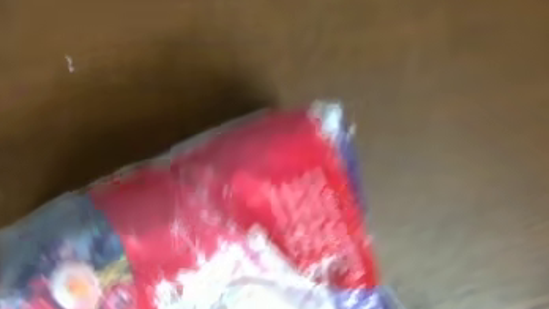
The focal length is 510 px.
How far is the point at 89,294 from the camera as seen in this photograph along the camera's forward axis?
15.1cm

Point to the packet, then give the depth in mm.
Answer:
(224, 294), 158 mm

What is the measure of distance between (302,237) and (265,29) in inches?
3.86

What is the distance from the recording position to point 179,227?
0.159 metres

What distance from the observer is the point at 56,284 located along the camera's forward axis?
14.9cm

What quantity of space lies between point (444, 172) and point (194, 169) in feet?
0.463

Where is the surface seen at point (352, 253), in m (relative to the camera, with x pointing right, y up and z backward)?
(0.027, -0.034, -0.174)

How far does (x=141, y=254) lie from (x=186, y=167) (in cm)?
3.1

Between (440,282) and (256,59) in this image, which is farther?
(440,282)

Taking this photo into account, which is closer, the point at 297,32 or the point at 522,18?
the point at 297,32

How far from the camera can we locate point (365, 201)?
0.791 ft

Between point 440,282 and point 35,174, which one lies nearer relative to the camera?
point 35,174

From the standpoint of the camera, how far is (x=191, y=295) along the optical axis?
15.6 cm

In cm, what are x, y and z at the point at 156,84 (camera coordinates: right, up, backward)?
(-4.8, 2.8, -20.9)

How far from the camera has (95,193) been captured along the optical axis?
0.533ft

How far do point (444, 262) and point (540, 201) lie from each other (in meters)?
0.067

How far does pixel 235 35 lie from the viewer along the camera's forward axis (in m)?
0.218

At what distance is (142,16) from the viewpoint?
0.206 m
